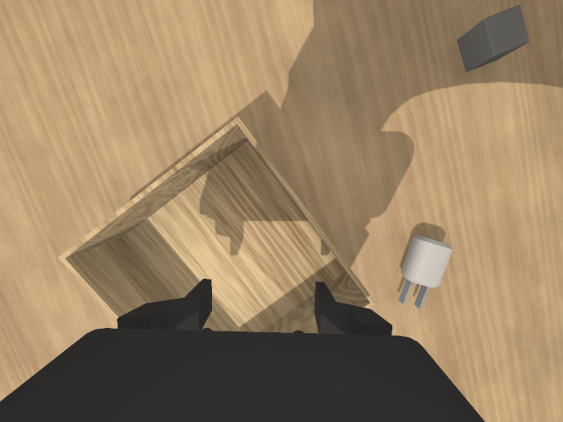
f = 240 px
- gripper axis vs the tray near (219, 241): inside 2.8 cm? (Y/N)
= N.
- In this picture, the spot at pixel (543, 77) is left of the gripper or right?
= right
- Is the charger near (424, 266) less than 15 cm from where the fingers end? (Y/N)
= Y.
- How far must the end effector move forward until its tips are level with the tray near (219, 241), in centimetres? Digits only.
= 4
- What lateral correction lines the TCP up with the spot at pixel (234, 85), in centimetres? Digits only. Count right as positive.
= -2
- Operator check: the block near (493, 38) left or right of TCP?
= right
